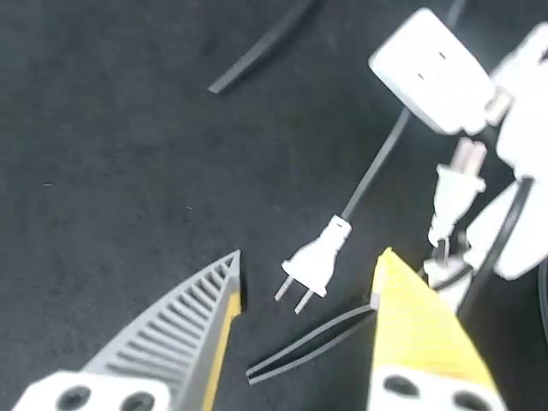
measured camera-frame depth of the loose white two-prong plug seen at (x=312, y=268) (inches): 7.6
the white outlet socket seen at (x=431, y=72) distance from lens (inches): 6.6
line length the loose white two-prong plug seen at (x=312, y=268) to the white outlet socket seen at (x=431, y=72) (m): 0.104
